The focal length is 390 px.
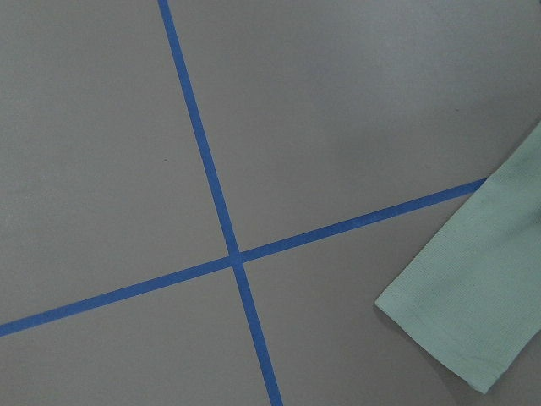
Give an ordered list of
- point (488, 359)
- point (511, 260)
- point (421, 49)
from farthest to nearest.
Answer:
point (421, 49) > point (511, 260) > point (488, 359)

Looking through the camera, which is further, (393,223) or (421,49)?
(421,49)

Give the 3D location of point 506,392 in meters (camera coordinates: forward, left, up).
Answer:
(0.342, -0.207, -0.164)

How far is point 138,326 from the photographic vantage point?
0.35m

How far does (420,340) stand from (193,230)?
22.7cm

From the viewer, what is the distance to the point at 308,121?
1.296ft

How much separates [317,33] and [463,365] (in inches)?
13.80

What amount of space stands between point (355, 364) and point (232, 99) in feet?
0.91

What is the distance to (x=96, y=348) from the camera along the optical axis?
34.6 cm

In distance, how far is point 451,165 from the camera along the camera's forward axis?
387 mm

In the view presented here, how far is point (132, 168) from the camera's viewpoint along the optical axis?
38.2cm

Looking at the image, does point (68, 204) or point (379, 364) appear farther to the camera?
point (68, 204)

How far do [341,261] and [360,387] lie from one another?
0.11 meters

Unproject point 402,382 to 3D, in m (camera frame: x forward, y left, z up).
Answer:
(0.343, -0.115, -0.155)

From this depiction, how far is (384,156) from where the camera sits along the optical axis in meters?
0.39

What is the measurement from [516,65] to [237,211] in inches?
12.99

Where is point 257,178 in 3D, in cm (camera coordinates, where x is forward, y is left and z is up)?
(38.2, 1.3, 2.7)

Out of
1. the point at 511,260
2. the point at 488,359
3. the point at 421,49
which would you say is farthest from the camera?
the point at 421,49

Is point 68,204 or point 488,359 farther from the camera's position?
point 68,204

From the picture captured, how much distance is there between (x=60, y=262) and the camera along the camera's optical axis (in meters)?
0.36

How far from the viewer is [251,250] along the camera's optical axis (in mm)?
367

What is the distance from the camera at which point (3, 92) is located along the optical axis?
1.304ft

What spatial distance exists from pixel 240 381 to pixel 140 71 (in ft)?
1.04
